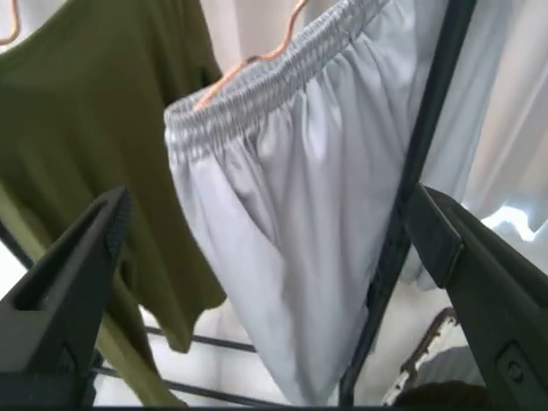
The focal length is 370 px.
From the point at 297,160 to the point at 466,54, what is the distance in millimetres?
177

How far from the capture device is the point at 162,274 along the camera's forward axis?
51.5 cm

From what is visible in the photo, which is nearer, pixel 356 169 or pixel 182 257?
pixel 356 169

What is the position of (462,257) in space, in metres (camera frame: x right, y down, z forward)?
(0.081, 0.022, 0.166)

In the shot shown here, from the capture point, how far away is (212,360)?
1.05 m

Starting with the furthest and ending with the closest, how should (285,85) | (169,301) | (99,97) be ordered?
(169,301), (99,97), (285,85)

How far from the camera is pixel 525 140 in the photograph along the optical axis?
1138 millimetres

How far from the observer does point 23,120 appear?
30.7cm

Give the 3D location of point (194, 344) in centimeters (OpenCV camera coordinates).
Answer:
(-23.7, 41.4, 108.2)

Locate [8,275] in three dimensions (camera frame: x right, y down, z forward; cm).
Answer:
(-98.6, 26.2, 127.9)

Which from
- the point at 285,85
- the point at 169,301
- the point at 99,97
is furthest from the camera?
the point at 169,301

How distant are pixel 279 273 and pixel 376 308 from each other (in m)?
0.35

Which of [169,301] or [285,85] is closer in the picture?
[285,85]

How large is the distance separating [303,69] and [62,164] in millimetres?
246

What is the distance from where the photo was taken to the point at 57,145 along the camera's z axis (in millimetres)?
340

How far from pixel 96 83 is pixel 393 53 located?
28.9 centimetres

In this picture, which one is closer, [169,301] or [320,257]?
[320,257]

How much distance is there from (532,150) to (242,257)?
1176mm

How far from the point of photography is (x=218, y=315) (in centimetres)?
114.3

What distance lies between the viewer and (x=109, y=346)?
15.41 inches

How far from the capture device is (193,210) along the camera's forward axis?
30.7cm

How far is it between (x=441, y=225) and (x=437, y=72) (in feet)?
0.72

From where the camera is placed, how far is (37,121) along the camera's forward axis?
31.8 centimetres
